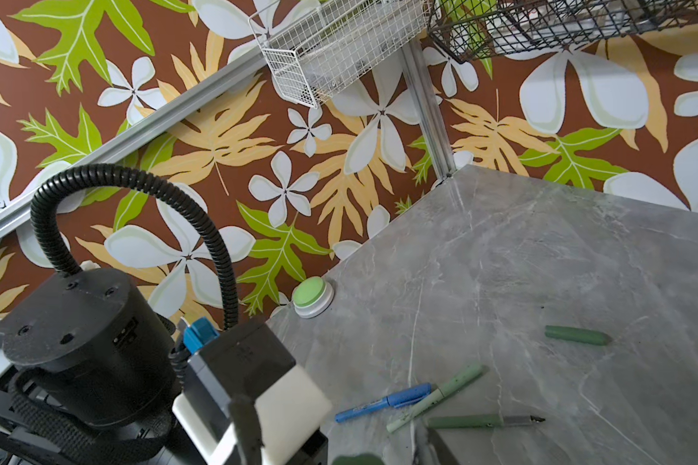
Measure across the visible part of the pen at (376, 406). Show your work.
Physical size ≈ 13.8 cm
Edges: (335, 420), (431, 389)
Apparent size = √((431 − 335)² + (420 − 389)²) = 101 px
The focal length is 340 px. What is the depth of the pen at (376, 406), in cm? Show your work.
Distance from the camera = focal length × physical size / apparent size = 340 × 13.8 / 101 = 46.5 cm
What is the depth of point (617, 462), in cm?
30.8
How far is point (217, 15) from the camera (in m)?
0.572
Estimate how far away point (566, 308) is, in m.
0.434
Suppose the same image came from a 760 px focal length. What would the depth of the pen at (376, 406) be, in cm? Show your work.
Distance from the camera = focal length × physical size / apparent size = 760 × 13.8 / 101 = 103.8 cm
